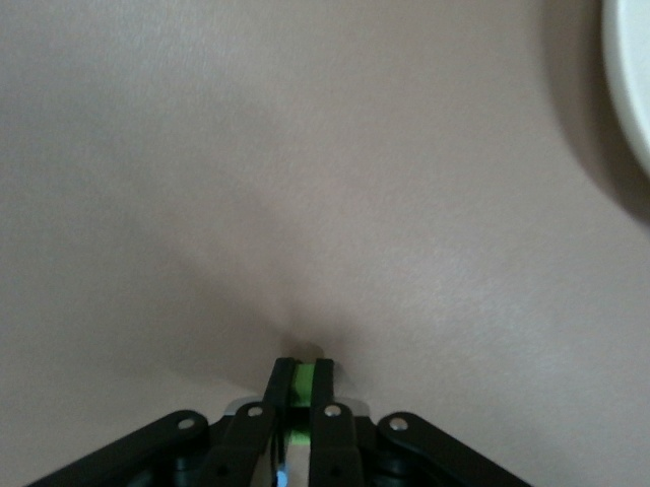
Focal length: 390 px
<question>From where this photo was taken, how far away is the spot at <58, 187> (cm)?</question>
<answer>14.7 cm</answer>
<question>Estimate how far from the lens the spot at <148, 418> is. Give it in cm.</question>
<answer>15.8 cm</answer>
<question>If I'm looking through this camera, how far away is the spot at <474, 187> (cm)?</question>
<answer>15.8 cm</answer>
<question>What's the camera's distance to the spot at <376, 85> (cm)?</question>
<answer>15.2 cm</answer>
<question>What's the as-the-crow-flies distance from the spot at <376, 85> to the spot at <146, 242> (cm)?</question>
<answer>10.8 cm</answer>
<question>Where along the depth axis is the spot at <578, 455>, counting from the camera (cm)?</question>
<answer>17.3 cm</answer>
